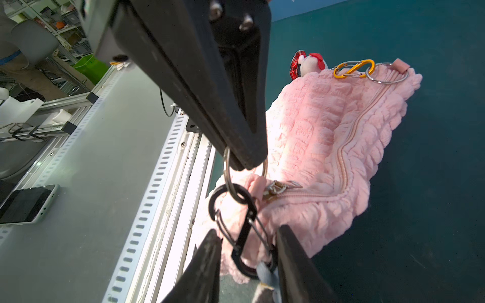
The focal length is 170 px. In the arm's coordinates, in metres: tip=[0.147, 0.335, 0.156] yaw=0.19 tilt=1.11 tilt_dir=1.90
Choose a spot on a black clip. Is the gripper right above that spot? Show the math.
Black clip: at (246, 270)
Spot straight below the gripper: (251, 243)
Error right in the picture ~ -0.003 m
Error up in the picture ~ -0.013 m
Picture right, in the arm's axes = (cos(yaw), sin(yaw)) = (cos(0.19), sin(0.19)) = (0.982, 0.189)
Picture up, in the arm's axes = (-sin(yaw), cos(yaw)) = (-0.189, 0.982)
Move = error right * picture right + error up * picture up = -0.003 * (0.982, 0.189) + (-0.013) * (-0.189, 0.982) = (0.000, -0.013) m
New position = tip + move = (0.147, 0.335) + (0.000, -0.013) = (0.147, 0.322) m
Length of the move = sqrt(0.000**2 + (-0.013)**2) = 0.013 m
Lined up (within 0.02 m)? 0.013 < 0.02, so yes
